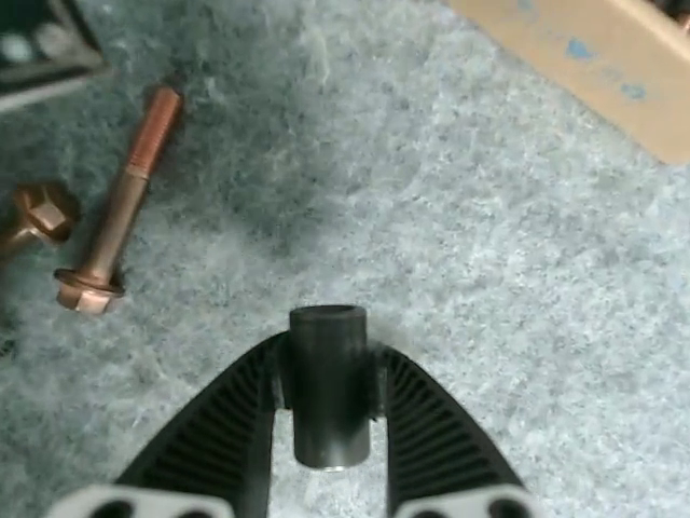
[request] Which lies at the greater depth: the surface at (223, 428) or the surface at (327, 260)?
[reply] the surface at (327, 260)
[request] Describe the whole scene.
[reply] A gripper with two black ribbed fingers holds a dark cylindrical part over a speckled grey surface. Copper-coloured flanged bolts lie on the left, below part of a dark object in the upper left corner. A tan, cardboard-like piece with blue markings sits in the upper right corner.
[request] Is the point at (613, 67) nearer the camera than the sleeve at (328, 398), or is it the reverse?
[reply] the sleeve
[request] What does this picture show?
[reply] A gripper with black ribbed fingers holds a dark cylinder above a mottled grey surface with copper-coloured bolts on it.
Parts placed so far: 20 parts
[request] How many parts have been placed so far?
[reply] 20 parts
